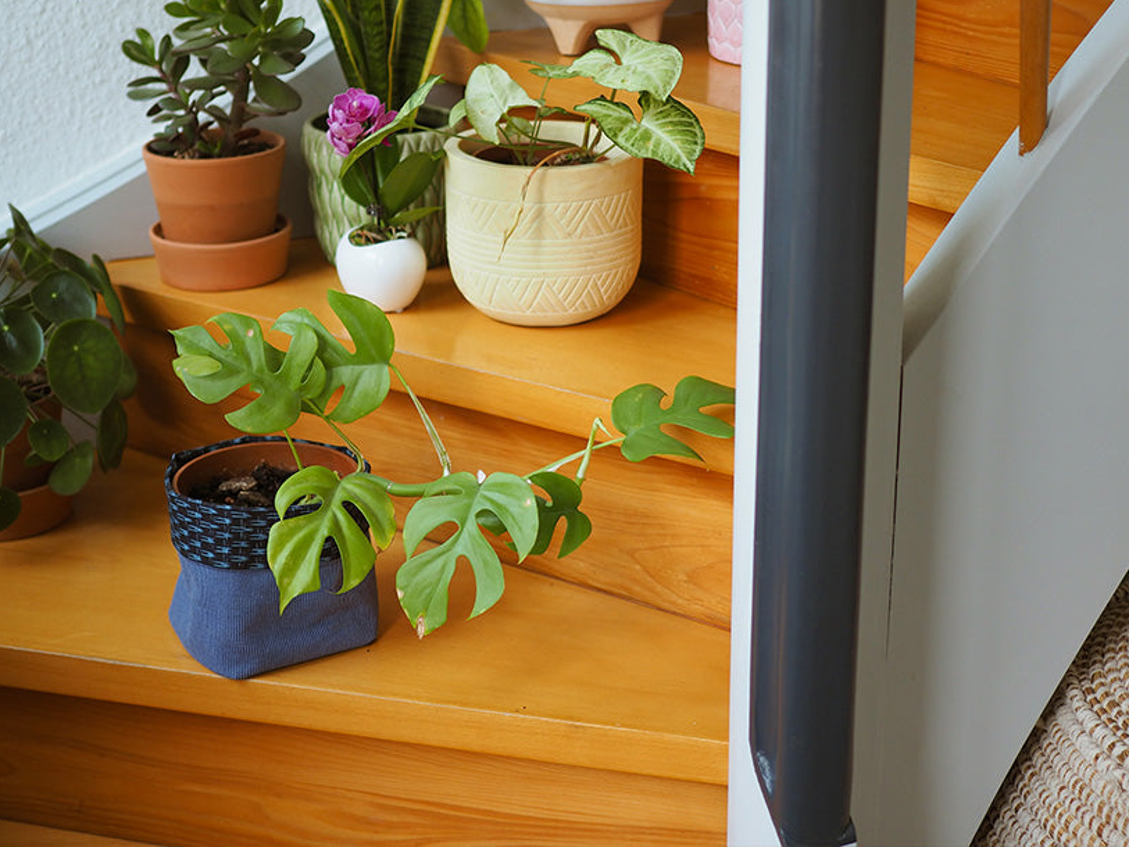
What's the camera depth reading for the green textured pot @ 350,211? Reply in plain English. That's 146 centimeters.
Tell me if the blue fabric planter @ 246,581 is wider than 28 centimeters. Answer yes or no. No
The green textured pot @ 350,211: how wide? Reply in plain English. Around 12 centimeters, I'd say.
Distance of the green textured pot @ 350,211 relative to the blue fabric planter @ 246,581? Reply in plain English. About 37 centimeters, straight-line.
